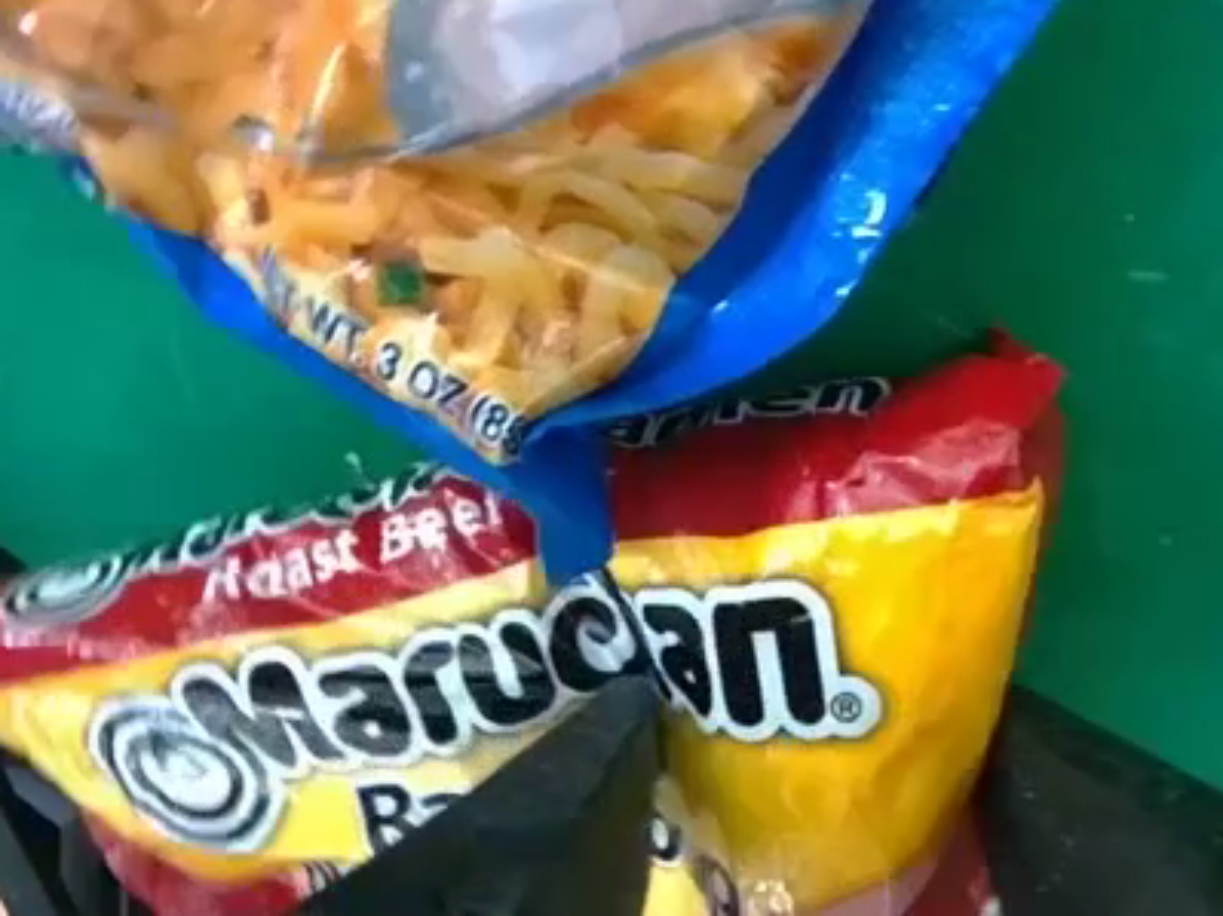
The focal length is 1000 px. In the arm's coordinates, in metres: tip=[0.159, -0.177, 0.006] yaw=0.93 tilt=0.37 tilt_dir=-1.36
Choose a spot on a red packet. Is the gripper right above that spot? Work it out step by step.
Red packet: at (749, 690)
Where the gripper would land: (817, 718)
Error right in the image ≈ -0.004 m
Error up in the image ≈ 0.016 m
Image right, in the arm's axes = (cos(yaw), sin(yaw)) = (cos(0.93), sin(0.93)) = (0.598, 0.802)
Image up, in the arm's axes = (-sin(yaw), cos(yaw)) = (-0.802, 0.598)
Move = error right · image right + error up · image up = -0.004 · (0.598, 0.802) + 0.016 · (-0.802, 0.598) = (-0.015, 0.006) m
Target = tip + move = (0.159, -0.177) + (-0.015, 0.006) = (0.144, -0.171) m
Length of the move = √((-0.015)² + 0.006²) = 0.016 m
Lined up (within 0.02 m)? 0.016 < 0.02, so yes
